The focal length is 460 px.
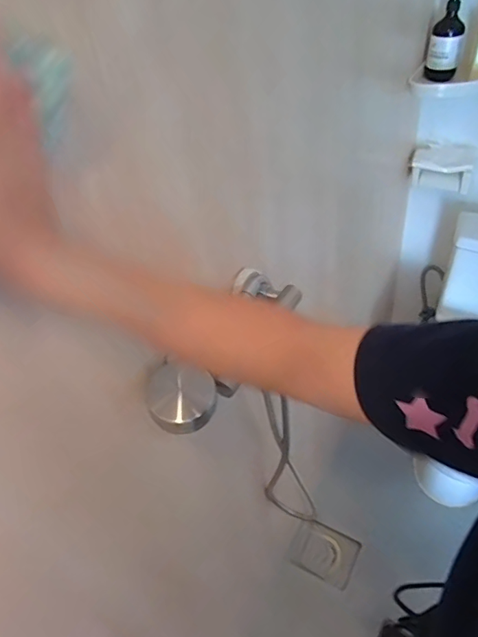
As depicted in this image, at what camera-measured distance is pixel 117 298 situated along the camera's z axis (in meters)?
0.35

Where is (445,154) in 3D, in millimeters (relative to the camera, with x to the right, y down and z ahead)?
(572, -453, 1251)

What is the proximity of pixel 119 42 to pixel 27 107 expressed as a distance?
117mm

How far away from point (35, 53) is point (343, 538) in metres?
1.41

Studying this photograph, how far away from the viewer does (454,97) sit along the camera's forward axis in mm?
1071

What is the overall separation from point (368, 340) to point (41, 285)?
23.2 cm

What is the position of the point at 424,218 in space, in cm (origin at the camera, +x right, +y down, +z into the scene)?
(58.5, -31.6, 142.9)

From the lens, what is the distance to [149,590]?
732mm

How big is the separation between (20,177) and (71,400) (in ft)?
0.69

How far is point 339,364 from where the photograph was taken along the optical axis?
33.0 cm

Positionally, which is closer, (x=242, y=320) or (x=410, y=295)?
(x=242, y=320)

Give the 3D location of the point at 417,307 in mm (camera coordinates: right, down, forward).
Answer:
(654, -42, 1651)

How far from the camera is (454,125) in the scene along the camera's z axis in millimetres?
1179

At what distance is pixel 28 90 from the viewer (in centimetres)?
30.3

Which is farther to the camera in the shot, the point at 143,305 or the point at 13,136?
the point at 143,305

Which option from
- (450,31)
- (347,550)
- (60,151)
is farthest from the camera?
(347,550)

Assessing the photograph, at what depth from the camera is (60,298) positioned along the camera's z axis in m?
0.33

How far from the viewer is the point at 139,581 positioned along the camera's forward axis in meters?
0.70

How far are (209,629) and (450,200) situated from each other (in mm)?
1263

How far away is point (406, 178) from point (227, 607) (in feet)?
4.00

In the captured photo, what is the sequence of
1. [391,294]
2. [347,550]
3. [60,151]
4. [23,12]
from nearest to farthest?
[23,12] < [60,151] < [347,550] < [391,294]

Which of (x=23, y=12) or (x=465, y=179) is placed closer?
(x=23, y=12)

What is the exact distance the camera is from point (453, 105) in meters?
1.11
